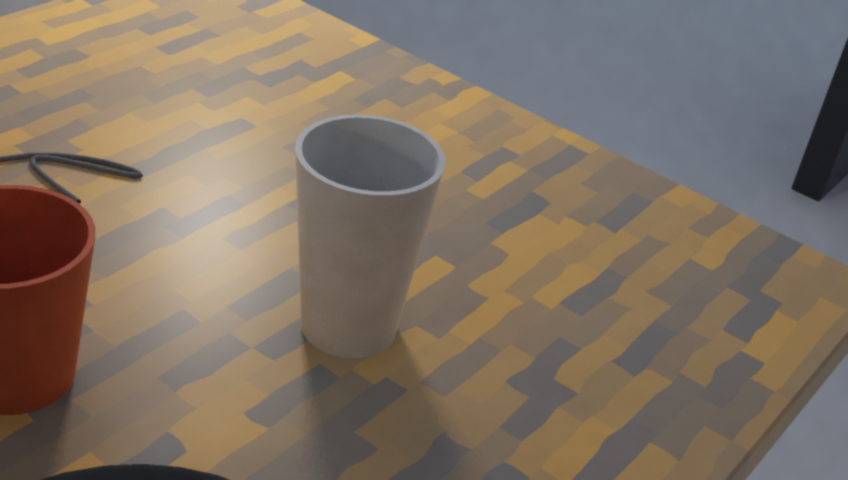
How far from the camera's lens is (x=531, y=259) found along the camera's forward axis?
2.312ft

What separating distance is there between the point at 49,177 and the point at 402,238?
252mm

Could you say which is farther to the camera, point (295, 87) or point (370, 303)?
point (295, 87)

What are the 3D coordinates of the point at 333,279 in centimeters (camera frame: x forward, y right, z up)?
(57.8, -4.4, -1.9)

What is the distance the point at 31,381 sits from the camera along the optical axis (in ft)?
1.762

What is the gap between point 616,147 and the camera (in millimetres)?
2248

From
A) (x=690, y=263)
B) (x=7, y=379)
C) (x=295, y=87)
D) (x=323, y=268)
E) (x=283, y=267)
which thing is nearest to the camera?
(x=7, y=379)

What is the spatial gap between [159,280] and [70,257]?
89 mm

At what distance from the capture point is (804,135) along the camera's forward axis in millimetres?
2391

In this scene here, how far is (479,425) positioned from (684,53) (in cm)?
217.9

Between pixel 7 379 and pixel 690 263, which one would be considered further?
pixel 690 263

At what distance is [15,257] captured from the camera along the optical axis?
56.6 cm

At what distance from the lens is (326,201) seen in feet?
1.805

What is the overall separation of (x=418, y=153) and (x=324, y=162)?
0.048 metres

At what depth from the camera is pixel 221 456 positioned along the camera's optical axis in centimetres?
54.5

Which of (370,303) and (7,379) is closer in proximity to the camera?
(7,379)

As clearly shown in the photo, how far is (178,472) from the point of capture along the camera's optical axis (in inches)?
19.88

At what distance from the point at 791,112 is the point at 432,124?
182.3 cm

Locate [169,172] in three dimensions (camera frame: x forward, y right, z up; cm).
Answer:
(72.8, -15.6, 4.1)

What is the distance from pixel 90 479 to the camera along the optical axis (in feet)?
1.630

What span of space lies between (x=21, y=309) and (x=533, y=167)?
384 millimetres

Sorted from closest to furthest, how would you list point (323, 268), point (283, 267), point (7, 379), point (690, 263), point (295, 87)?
point (7, 379), point (323, 268), point (283, 267), point (690, 263), point (295, 87)

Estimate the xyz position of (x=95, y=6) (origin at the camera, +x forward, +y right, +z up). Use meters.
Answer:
(0.895, -0.247, 0.176)
